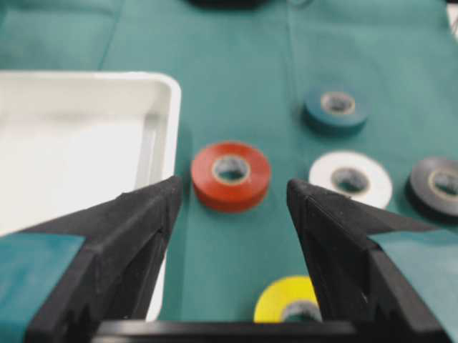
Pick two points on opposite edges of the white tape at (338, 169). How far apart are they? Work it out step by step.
Real size ≈ 7.4 cm
Edges: (316, 161), (392, 190)
Apparent size = √((392 - 316)² + (190 - 161)²) = 81 px
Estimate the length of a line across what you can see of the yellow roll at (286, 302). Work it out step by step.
Real size ≈ 3.0 cm
Edges: (285, 277), (287, 317)
Apparent size = √((287 - 285)² + (317 - 277)²) = 40 px
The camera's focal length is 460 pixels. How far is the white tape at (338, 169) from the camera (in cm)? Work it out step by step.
Depth = focal length · real size / apparent size = 460 · 7.4 / 81 = 42.0 cm
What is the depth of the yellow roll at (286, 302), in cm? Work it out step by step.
Depth = focal length · real size / apparent size = 460 · 3.0 / 40 = 34.5 cm
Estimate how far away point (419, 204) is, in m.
0.42
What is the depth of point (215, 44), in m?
0.60
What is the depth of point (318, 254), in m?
0.14
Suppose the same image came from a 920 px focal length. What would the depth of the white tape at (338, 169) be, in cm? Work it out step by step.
Depth = focal length · real size / apparent size = 920 · 7.4 / 81 = 84.0 cm
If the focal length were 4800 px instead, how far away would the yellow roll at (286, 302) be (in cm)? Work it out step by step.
Depth = focal length · real size / apparent size = 4800 · 3.0 / 40 = 360.0 cm
